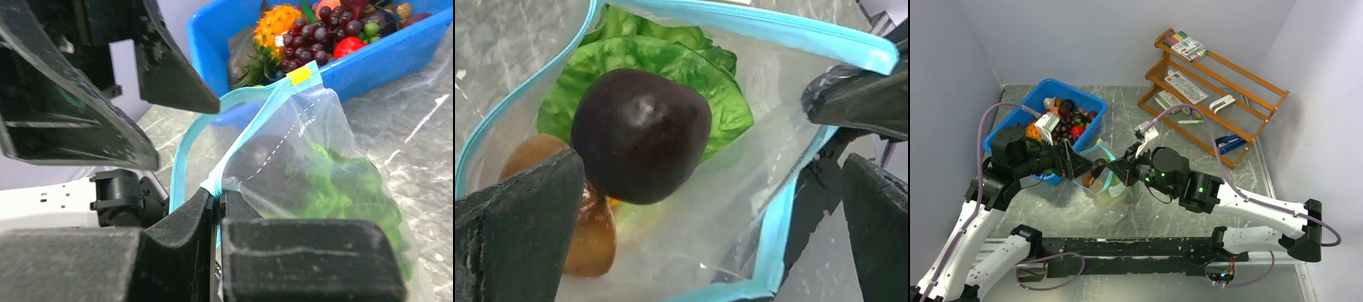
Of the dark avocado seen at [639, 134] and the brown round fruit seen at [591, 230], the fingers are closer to the dark avocado.
